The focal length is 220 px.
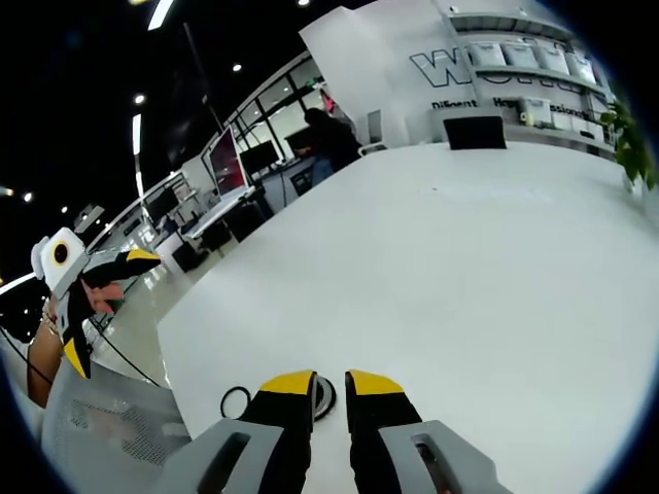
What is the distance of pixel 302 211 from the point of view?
60.8cm

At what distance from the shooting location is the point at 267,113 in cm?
331.7

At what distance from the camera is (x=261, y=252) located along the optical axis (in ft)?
1.587

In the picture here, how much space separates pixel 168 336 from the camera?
0.349 m

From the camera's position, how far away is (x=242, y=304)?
0.337 m

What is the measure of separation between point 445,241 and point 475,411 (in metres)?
0.224

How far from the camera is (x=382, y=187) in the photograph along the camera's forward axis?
52.8cm

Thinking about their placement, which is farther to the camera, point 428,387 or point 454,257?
point 454,257

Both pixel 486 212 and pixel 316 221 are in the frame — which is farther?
pixel 316 221

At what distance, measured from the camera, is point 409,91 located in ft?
5.403

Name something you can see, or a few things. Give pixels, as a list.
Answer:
- ring [235, 399]

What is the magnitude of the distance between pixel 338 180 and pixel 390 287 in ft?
2.019

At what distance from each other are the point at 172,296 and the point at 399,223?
3.368 metres

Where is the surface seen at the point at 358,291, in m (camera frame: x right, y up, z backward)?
(0.033, -0.036, -0.263)

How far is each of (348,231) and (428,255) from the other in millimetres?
175

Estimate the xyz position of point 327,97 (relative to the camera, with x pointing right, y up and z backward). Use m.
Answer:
(-0.043, 1.932, -2.007)

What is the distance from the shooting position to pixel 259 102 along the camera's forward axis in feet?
10.420

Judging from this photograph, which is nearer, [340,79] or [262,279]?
[262,279]
